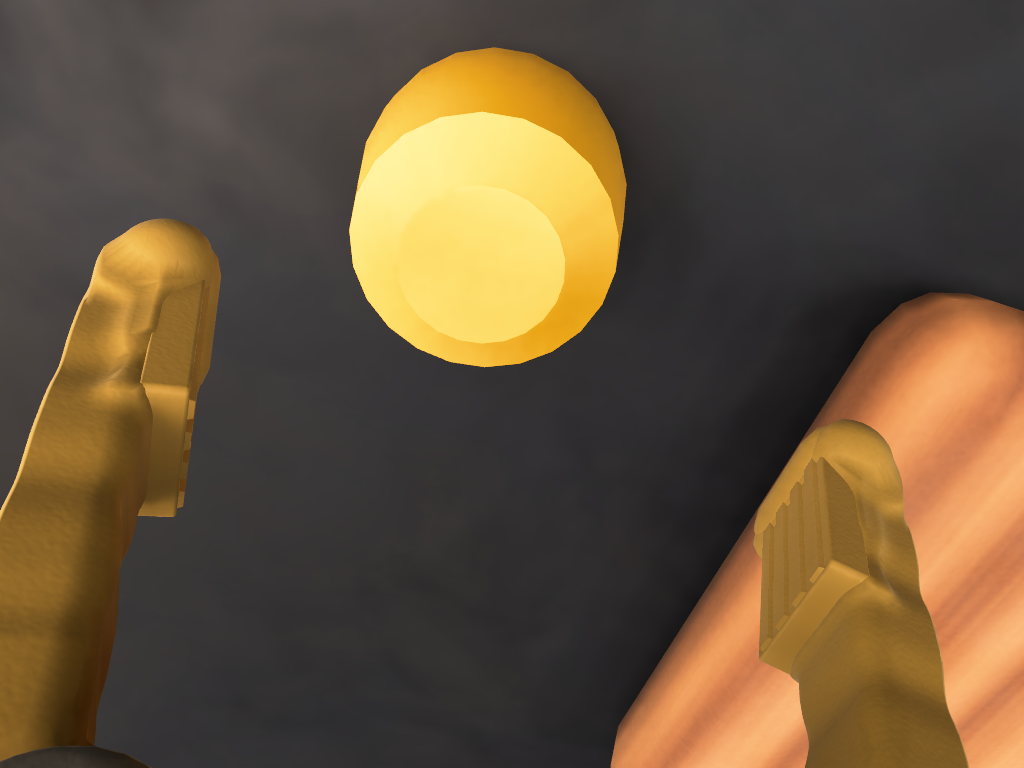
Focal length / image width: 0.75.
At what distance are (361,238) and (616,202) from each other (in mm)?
57

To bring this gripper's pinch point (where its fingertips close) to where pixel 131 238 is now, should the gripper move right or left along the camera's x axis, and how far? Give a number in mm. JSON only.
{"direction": "left", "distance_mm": 55}

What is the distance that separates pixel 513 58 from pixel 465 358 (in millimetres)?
74

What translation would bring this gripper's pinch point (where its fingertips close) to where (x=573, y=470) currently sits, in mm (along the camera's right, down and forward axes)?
(21, 29, 131)

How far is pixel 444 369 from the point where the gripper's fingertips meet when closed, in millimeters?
113

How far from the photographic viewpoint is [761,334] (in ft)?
0.776

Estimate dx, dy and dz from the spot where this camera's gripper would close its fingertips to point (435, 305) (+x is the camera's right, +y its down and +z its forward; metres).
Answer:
(-0.017, -0.019, 0.033)

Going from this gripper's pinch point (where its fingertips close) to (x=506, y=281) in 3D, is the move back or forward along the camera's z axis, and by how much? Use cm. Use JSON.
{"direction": "forward", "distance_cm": 2.9}

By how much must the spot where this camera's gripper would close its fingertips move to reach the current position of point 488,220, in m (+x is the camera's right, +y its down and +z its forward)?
(-0.005, -0.035, 0.022)

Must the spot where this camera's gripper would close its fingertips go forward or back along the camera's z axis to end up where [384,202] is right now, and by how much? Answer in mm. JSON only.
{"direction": "forward", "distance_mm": 26}

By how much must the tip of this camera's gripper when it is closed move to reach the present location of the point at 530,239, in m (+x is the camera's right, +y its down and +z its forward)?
(0.004, -0.031, 0.024)

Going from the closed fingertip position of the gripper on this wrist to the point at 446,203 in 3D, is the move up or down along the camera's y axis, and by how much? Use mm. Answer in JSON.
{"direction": "up", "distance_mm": 38}

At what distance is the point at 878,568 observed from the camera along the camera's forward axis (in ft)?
0.350

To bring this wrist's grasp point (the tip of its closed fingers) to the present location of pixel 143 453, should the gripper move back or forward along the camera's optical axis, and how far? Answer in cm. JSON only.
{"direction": "back", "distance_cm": 4.4}

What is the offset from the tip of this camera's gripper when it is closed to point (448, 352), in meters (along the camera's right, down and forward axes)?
(-0.015, -0.009, 0.046)

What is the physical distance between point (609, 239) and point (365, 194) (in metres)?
0.053

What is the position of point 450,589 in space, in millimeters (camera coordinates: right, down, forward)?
(-24, 80, 299)

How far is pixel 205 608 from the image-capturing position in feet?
1.014

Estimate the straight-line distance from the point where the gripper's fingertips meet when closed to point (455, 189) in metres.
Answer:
0.046

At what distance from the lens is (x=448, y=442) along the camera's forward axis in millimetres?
262
